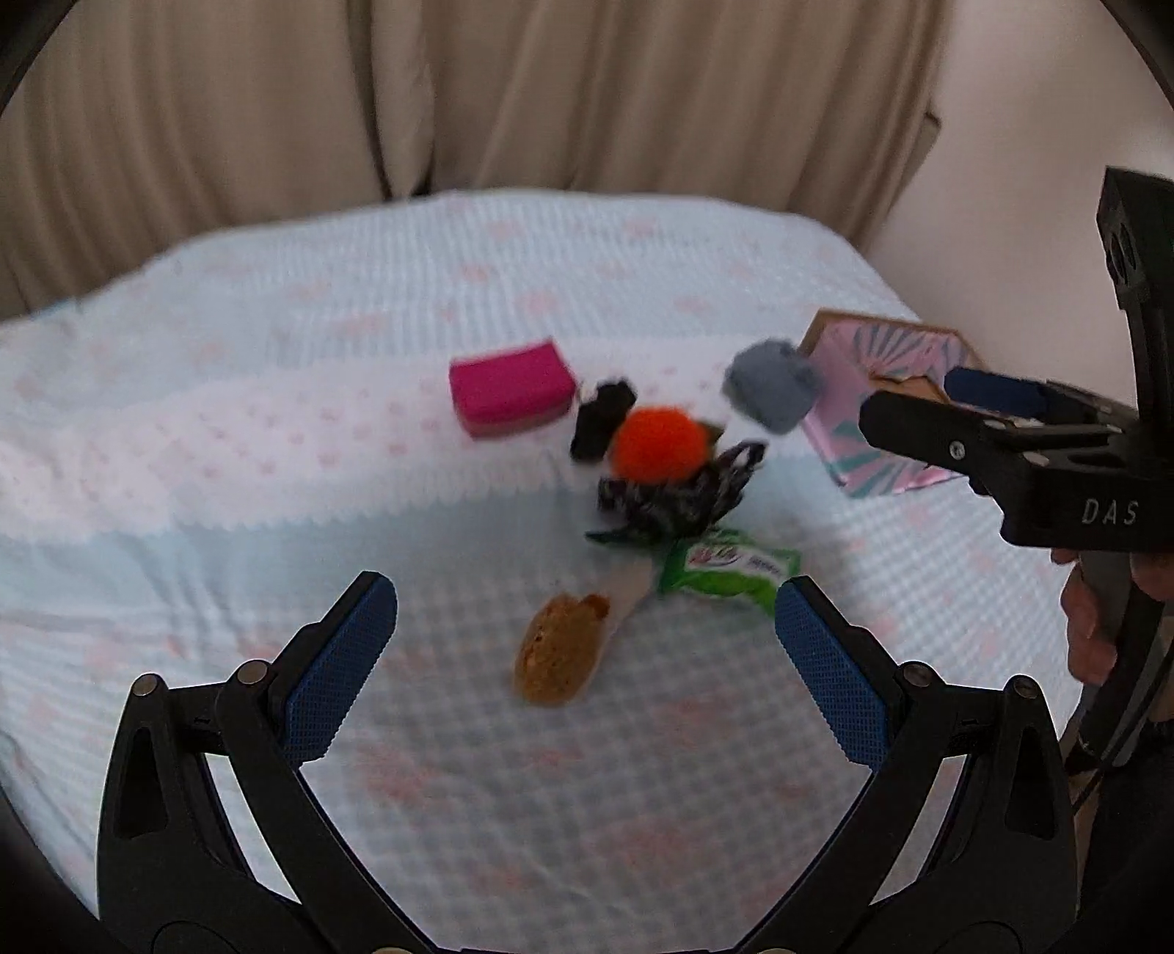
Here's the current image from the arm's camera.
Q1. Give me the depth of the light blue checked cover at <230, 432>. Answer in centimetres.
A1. 32.9

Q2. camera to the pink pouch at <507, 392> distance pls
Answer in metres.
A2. 0.366

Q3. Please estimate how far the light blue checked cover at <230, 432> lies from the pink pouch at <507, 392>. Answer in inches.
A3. 10.8

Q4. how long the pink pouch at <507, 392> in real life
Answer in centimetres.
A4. 10.2

